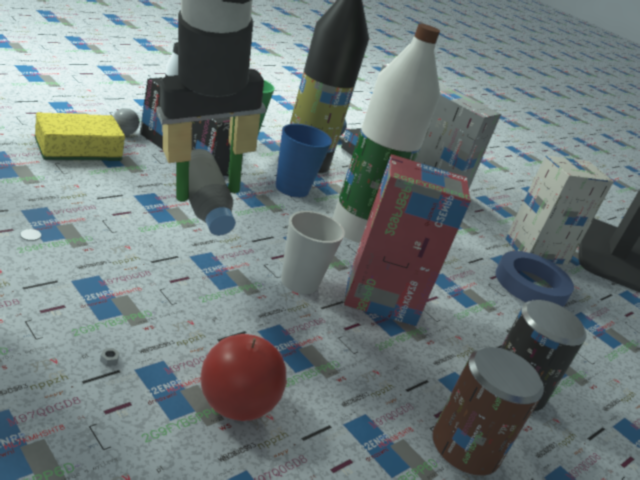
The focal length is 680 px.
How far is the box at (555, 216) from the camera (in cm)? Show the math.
Actual span ≈ 16.4 cm
Edge pixels: (538, 254), (583, 160)
Apparent span = √((583 - 538)² + (254 - 160)²) = 104 px
Distance = focal length × actual span / apparent span = 680 × 16.4 / 104 = 107.2 cm
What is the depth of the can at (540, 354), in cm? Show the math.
Actual span ≈ 7.1 cm
Edge pixels: (508, 335), (566, 370)
Apparent span = √((566 - 508)² + (370 - 335)²) = 68 px
Distance = focal length × actual span / apparent span = 680 × 7.1 / 68 = 71.0 cm
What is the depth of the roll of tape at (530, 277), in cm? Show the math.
Actual span ≈ 10.9 cm
Edge pixels: (499, 262), (569, 297)
Apparent span = √((569 - 499)² + (297 - 262)²) = 78 px
Distance = focal length × actual span / apparent span = 680 × 10.9 / 78 = 95.0 cm
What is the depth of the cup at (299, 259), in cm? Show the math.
Actual span ≈ 10.1 cm
Edge pixels: (287, 286), (322, 214)
Apparent span = √((322 - 287)² + (286 - 214)²) = 80 px
Distance = focal length × actual span / apparent span = 680 × 10.1 / 80 = 85.8 cm
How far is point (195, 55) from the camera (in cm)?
61.2
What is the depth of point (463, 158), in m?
1.17
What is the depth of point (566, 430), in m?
0.77
